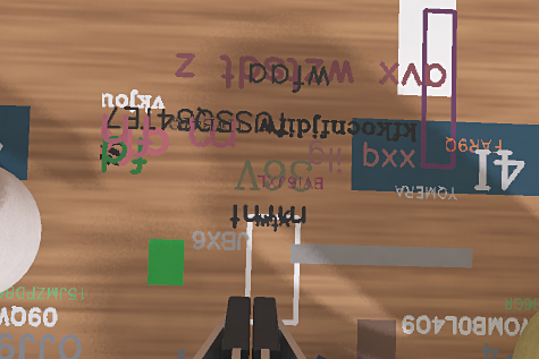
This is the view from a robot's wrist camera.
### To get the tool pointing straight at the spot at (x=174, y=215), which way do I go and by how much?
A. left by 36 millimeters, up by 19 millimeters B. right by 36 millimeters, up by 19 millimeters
A

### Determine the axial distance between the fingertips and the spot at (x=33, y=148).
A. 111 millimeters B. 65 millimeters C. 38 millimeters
B

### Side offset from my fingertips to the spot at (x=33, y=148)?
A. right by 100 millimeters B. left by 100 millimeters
B

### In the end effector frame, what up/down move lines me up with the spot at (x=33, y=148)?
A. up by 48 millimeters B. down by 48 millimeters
A

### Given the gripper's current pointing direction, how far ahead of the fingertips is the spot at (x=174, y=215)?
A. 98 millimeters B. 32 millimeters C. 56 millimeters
C

